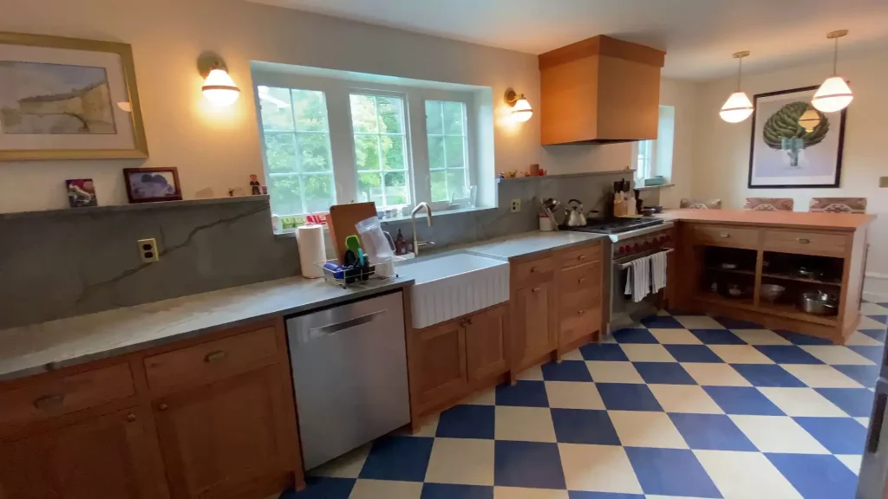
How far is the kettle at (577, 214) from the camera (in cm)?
335.7
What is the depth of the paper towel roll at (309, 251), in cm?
215.0
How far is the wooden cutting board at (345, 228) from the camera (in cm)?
210.4
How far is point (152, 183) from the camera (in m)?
1.816
